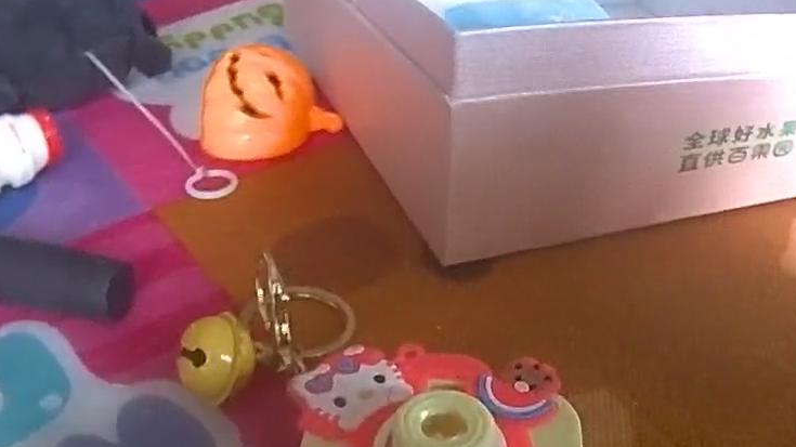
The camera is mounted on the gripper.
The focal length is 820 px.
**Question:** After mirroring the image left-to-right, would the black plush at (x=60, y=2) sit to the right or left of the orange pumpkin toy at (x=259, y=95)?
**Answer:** Right.

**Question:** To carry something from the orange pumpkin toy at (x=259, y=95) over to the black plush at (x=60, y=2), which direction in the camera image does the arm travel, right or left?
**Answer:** Left.

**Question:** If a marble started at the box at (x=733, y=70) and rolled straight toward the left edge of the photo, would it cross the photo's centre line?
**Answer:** Yes.

